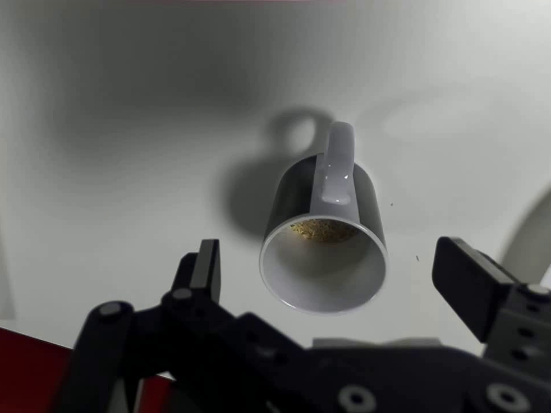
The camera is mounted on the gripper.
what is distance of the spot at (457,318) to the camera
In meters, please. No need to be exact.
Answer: Roughly 0.41 meters
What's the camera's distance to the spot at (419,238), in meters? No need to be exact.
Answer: Roughly 0.36 meters
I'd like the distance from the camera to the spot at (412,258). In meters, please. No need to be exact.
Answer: Roughly 0.38 meters
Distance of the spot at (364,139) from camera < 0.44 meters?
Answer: Yes
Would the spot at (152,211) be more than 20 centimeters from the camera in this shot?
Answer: Yes
